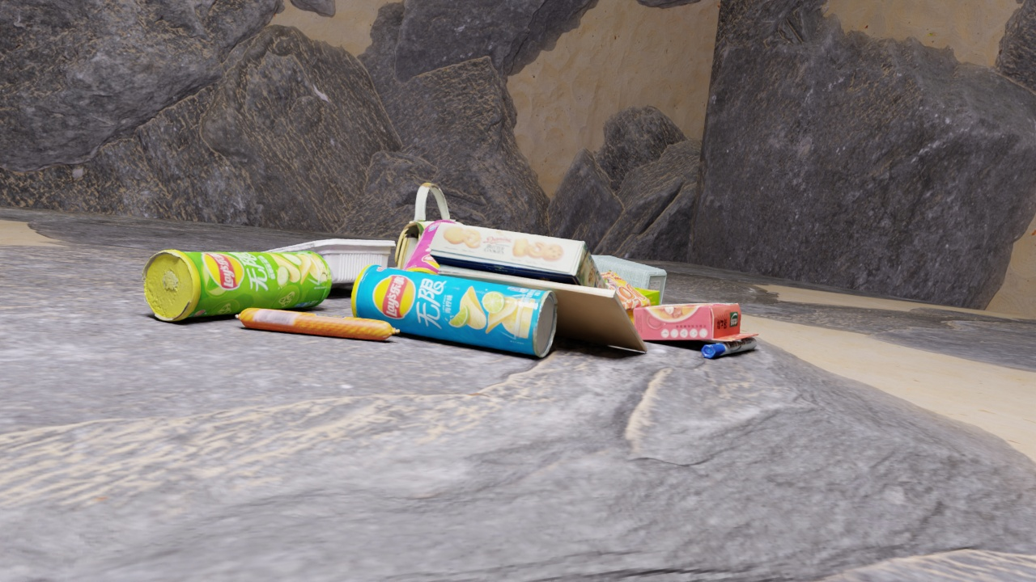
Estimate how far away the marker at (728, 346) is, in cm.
91.9
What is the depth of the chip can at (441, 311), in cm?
78.7
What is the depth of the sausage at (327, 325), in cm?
75.0
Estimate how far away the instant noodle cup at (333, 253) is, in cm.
107.1
